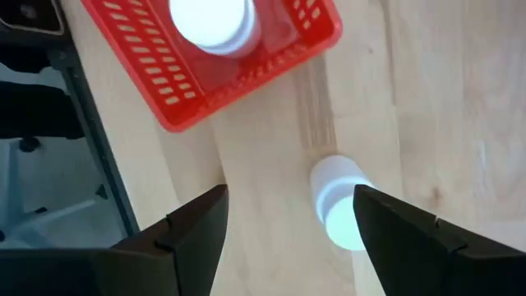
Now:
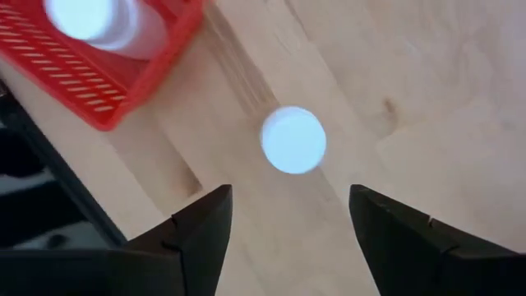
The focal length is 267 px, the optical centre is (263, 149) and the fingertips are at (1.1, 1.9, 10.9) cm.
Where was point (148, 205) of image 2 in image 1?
[172, 201]
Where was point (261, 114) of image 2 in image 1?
[317, 155]
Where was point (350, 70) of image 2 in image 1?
[417, 147]
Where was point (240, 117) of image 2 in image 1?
[296, 149]
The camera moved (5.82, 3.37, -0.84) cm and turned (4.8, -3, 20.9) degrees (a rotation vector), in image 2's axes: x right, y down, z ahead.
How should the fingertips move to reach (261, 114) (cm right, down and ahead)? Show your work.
Same point in image 1: (317, 155)
Lens distortion: small
Corrected for the turn = (317, 155) rotated by (-4.8, 3, -20.9) degrees = (334, 155)
Disparity in x = 334 - 261 = 73 px
Pixels from centre = 334 - 263 = 71 px
Depth = (focal length × move right - pixels from centre × move ahead) / disparity = (267 × 5.82 - 71 × (-0.84)) / 73 = (1553.94 - (-59.64)) / 73 = 1613.58 / 73 = 22.1 cm
Right of the camera = (x - centre x) × depth / focal length = (261 - 263) × 22.1 / 267 = -0.2 cm
Down from the camera = (y - centre y) × depth / focal length = (114 - 149) × 22.1 / 267 = -2.9 cm
Offset = (right, down, depth) - fingertips = (-0.2, -2.9, 22.1) - (1.1, 1.9, 10.9) = (-1.3, -4.8, 11.2) cm
Between the fingers? no
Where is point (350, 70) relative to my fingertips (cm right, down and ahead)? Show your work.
Same point in image 1: (417, 147)
Lens distortion: small
Corrected for the turn = (417, 147) rotated by (-4.8, 3, -20.9) degrees = (428, 110)
Disparity in x = 428 - 350 = 78 px
Pixels from centre = 428 - 263 = 165 px
Depth = (focal length × move right - pixels from centre × move ahead) / disparity = (267 × 5.82 - 165 × (-0.84)) / 78 = (1553.94 - (-138.6)) / 78 = 1692.54 / 78 = 21.7 cm
Right of the camera = (x - centre x) × depth / focal length = (350 - 263) × 21.7 / 267 = 7.1 cm
Down from the camera = (y - centre y) × depth / focal length = (70 - 149) × 21.7 / 267 = -6.4 cm
Offset = (right, down, depth) - fingertips = (7.1, -6.4, 21.7) - (1.1, 1.9, 10.9) = (6.0, -8.3, 10.8) cm
Between the fingers? no
